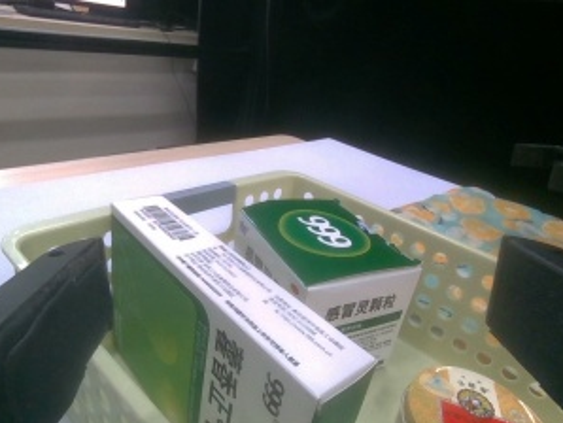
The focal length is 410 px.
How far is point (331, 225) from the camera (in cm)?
24.7
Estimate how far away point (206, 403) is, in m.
0.163
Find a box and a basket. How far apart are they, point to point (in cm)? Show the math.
Box: at (305, 240), depth ≈ 22.6 cm
Basket: at (446, 338), depth ≈ 26.1 cm
Gap in the image plane ≈ 11.5 cm
Depth gap = 26.1 − 22.6 = 3.5 cm
Distance = √(gap in the image plane² + depth gap²) = √(11.5² + 3.5²) = 12.0 cm
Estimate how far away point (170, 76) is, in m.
1.739
